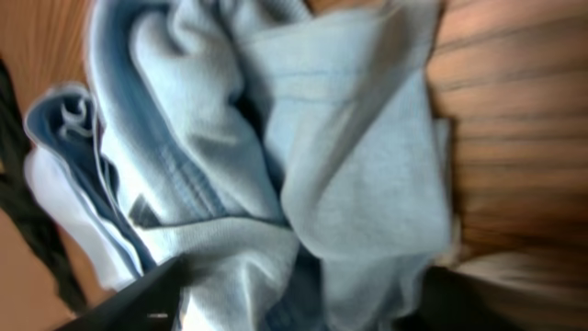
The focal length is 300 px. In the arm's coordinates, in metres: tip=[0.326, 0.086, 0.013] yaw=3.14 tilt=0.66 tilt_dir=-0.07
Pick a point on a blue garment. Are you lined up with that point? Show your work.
Blue garment: at (58, 120)
Where the gripper would land, going straight down: (290, 273)
Offset right in the picture: about -0.170 m
Offset up in the picture: about 0.025 m
Picture right, in the arm's axes = (cos(yaw), sin(yaw)) = (cos(3.14), sin(3.14)) = (-1.000, 0.002)
Picture up, in the arm's axes = (-sin(yaw), cos(yaw)) = (-0.002, -1.000)
Move = offset right * picture right + offset up * picture up = -0.170 * (-1.000, 0.002) + 0.025 * (-0.002, -1.000) = (0.170, -0.025) m
Target = tip + move = (0.326, 0.086) + (0.170, -0.025) = (0.496, 0.061) m
Length of the move = sqrt(0.170^2 + (-0.025)^2) = 0.172 m
Lined up (within 0.02 m)? 0.172 >= 0.02, so no
